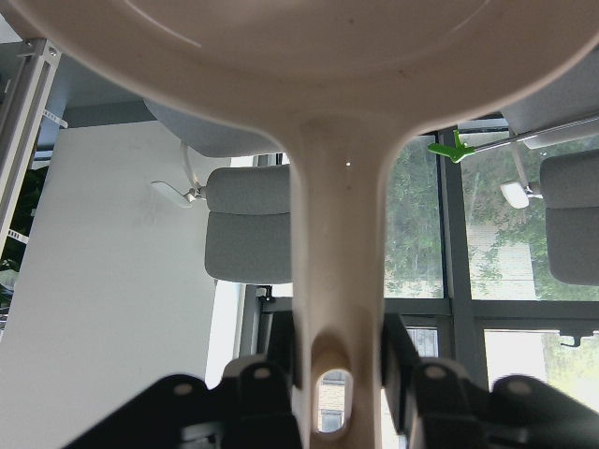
- Are the camera and the spot at (181, 305) separated by more than 300 cm?
(a) No
(b) Yes
- (a) No
- Can you tell how far the spot at (24, 120) is from the camera?
(a) 29.0 cm
(b) 7.4 cm
(c) 57.3 cm
(d) 14.7 cm
- (c) 57.3 cm
- Please report the distance between the lens and the spot at (296, 344).
(a) 13.1 cm
(b) 25.5 cm
- (a) 13.1 cm
- How far is the spot at (367, 36) from me, looking through this camera?
(a) 7.9 cm
(b) 15.9 cm
(c) 11.2 cm
- (b) 15.9 cm
